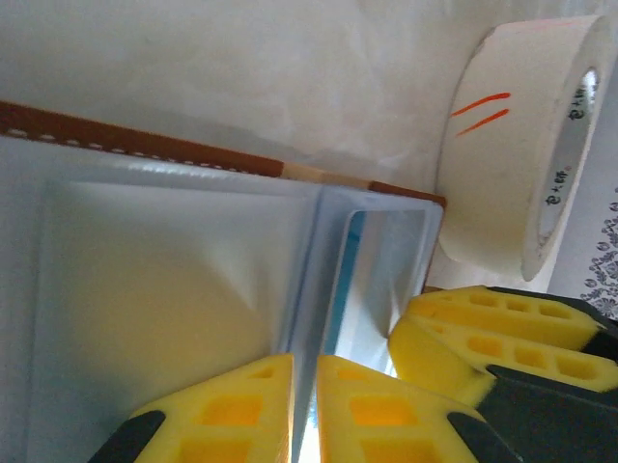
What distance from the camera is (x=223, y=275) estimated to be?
7.6 cm

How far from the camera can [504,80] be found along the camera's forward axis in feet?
0.459

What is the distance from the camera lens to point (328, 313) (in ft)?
0.344

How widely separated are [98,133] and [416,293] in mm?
124

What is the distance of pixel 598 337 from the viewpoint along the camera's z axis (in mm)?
124

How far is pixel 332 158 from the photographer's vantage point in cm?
10.4

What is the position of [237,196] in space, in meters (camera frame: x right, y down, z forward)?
(-0.013, -0.008, 0.074)

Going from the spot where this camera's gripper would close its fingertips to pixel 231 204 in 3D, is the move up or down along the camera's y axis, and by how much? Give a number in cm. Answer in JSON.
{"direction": "up", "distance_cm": 4.0}

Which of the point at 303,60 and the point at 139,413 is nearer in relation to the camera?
the point at 139,413

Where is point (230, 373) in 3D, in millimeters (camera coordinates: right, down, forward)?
(-15, 29, 78)

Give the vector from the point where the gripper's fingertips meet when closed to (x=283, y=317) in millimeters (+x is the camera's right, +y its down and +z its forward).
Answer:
(-6, -14, 0)

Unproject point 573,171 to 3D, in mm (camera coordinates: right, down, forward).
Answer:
(146, -34, 203)

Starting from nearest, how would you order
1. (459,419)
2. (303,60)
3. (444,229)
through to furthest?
(459,419), (303,60), (444,229)

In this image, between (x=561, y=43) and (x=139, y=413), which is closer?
(x=139, y=413)

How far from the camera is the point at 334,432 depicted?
0.059 metres

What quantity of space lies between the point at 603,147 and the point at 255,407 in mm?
632

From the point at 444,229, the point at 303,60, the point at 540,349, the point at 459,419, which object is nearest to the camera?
the point at 459,419

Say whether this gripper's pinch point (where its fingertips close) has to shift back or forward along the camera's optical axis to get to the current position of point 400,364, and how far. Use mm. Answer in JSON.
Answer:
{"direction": "forward", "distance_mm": 36}

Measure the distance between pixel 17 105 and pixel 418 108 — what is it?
0.381 feet

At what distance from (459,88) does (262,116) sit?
0.103m

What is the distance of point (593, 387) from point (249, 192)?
99 mm

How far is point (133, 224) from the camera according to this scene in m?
0.060

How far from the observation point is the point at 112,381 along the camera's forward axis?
6.4cm

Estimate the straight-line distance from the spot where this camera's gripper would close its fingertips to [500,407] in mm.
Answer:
54

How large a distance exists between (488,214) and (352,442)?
0.120 metres

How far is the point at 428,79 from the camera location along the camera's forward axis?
13.2 centimetres

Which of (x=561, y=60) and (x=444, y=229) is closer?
(x=561, y=60)
